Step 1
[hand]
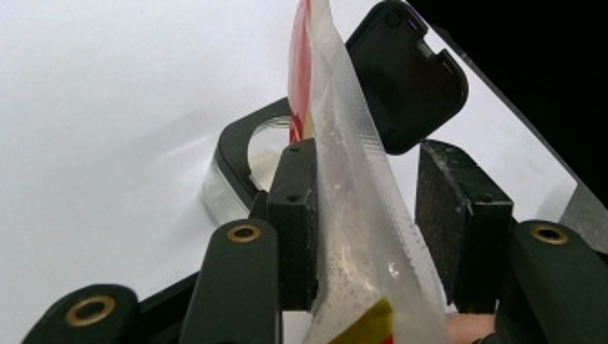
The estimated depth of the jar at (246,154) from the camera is twenty-two centimetres.
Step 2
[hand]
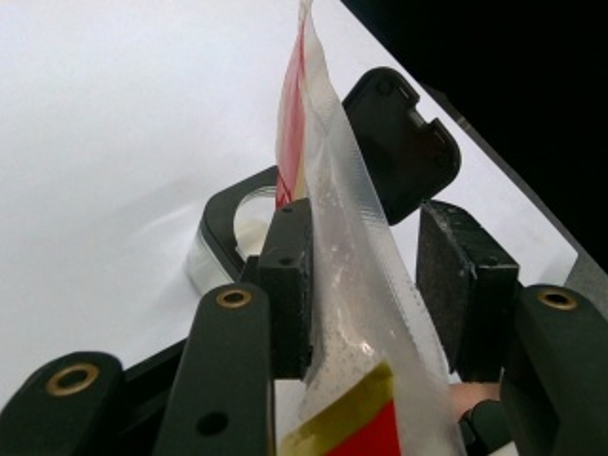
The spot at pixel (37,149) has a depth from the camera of twenty-eight centimetres.
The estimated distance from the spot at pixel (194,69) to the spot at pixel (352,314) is thirty-three centimetres.
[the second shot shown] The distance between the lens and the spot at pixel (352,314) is nine centimetres.
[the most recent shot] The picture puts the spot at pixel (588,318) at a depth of seven centimetres.
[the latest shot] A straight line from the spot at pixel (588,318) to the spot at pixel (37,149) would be thirty-two centimetres long.
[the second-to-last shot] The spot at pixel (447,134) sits forty centimetres from the camera.
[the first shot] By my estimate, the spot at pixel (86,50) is thirty centimetres from the camera.
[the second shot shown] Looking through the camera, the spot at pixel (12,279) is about twenty-five centimetres away.
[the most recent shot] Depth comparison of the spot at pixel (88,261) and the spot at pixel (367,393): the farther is the spot at pixel (88,261).
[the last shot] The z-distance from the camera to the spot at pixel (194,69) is thirty-six centimetres.
